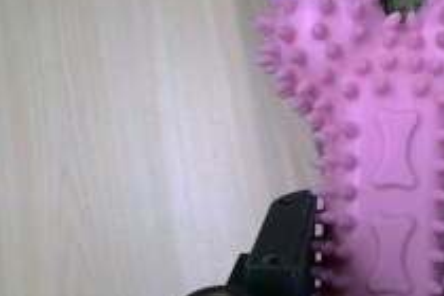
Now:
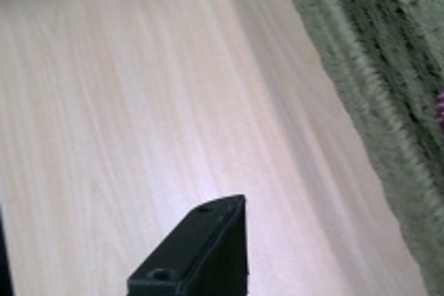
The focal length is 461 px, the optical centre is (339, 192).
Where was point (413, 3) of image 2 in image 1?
hidden
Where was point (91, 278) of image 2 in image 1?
[51, 264]
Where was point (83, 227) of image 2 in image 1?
[48, 210]
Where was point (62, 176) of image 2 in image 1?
[31, 151]
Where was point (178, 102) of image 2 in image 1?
[161, 98]
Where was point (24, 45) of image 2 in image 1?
out of view
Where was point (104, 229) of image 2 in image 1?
[69, 217]
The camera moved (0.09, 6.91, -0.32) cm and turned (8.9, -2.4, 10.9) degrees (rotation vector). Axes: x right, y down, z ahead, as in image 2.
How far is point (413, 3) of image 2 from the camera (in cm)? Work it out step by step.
In image 1: hidden, so can't triangulate
Depth ~ 29.9 cm
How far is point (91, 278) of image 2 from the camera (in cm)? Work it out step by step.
In image 1: (51, 264)
Lens distortion: small
Corrected for the turn = (51, 264) rotated by (-8.9, 2.4, -10.9) degrees = (90, 390)
Shift in y = 390 - 278 = 112 px
Pixels from centre = 390 - 192 = 198 px
Depth = (focal length * move down - pixels from centre * move ahead) / shift = (461 * 6.91 - 198 * (-0.32)) / 112 = (3185.51 - (-63.36)) / 112 = 3248.87 / 112 = 29.0 cm
